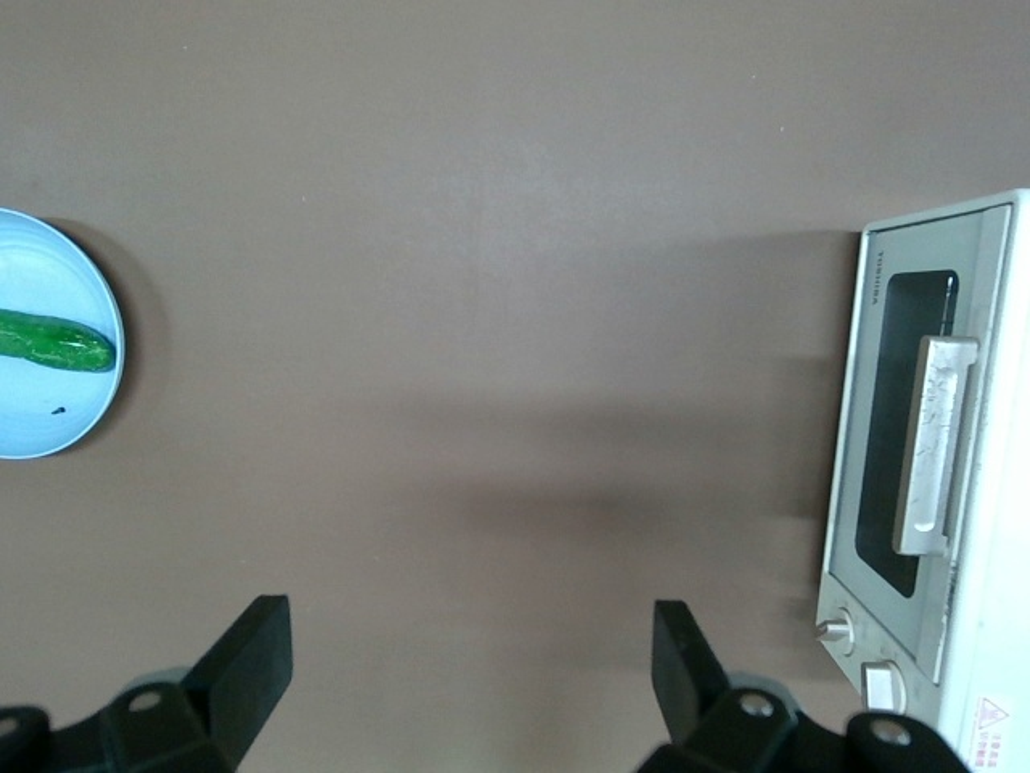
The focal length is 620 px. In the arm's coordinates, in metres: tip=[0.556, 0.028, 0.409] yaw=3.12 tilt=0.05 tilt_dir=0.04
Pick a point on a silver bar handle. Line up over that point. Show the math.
Silver bar handle: pixel (945, 358)
Where the gripper would land: (535, 385)
Gap right in the image ≈ 0.247 m
Gap up in the image ≈ 0.037 m
Image right, in the arm's axes = (cos(yaw), sin(yaw)) = (cos(3.12), sin(3.12)) = (-1.000, 0.022)
Image up, in the arm's axes = (-sin(yaw), cos(yaw)) = (-0.022, -1.000)
Move = gap right × image right + gap up × image up = 0.247 × (-1.000, 0.022) + 0.037 × (-0.022, -1.000) = (-0.248, -0.032) m
Target = tip + move = (0.556, 0.028) + (-0.248, -0.032) = (0.308, -0.004) m
Length of the move = √((-0.248)² + (-0.032)²) = 0.250 m
Lined up before the move (within 0.02 m)? 0.250 ≥ 0.02, so no
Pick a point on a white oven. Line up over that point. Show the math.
White oven: pixel (924, 611)
Where the gripper would land: (535, 385)
Gap right in the image ≈ 0.257 m
Gap up in the image ≈ -0.130 m
Image right, in the arm's axes = (cos(yaw), sin(yaw)) = (cos(3.12), sin(3.12)) = (-1.000, 0.022)
Image up, in the arm's axes = (-sin(yaw), cos(yaw)) = (-0.022, -1.000)
Move = gap right × image right + gap up × image up = 0.257 × (-1.000, 0.022) + (-0.130) × (-0.022, -1.000) = (-0.254, 0.136) m
Target = tip + move = (0.556, 0.028) + (-0.254, 0.136) = (0.302, 0.164) m
Length of the move = √((-0.254)² + 0.136²) = 0.288 m
Lined up before the move (within 0.02 m)? 0.288 ≥ 0.02, so no
